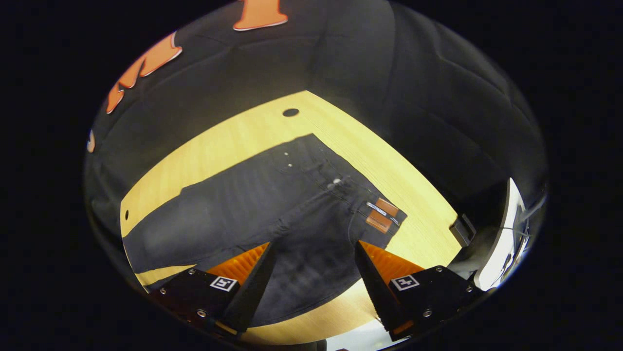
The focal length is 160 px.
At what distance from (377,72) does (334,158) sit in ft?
1.624

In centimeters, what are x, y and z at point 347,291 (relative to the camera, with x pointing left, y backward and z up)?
(-5.2, -17.0, -18.8)

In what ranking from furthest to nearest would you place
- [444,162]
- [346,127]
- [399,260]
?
[444,162] → [346,127] → [399,260]

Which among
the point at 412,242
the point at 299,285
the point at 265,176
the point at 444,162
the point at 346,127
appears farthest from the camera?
the point at 444,162

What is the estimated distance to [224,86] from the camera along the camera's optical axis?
1.008ft

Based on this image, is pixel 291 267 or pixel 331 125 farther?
pixel 331 125

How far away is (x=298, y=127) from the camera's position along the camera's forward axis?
39.1 cm

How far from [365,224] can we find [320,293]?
140 mm

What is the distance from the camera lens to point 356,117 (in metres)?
0.712

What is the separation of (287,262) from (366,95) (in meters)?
0.720

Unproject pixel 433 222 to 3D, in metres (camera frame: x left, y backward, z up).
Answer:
(-0.243, -0.229, -0.097)

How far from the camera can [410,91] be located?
0.457m

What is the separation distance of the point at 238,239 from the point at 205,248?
0.075 m

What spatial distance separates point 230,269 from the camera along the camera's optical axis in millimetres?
82

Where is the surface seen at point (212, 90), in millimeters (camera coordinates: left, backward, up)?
(279, -296, 282)

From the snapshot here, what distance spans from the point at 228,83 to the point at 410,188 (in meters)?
0.549

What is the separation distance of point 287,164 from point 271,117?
227 millimetres

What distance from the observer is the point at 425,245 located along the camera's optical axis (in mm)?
205

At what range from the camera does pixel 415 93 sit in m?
0.448

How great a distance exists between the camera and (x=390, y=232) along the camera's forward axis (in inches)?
8.49

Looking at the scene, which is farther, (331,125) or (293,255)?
(331,125)

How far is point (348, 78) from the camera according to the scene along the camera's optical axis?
18.94 inches
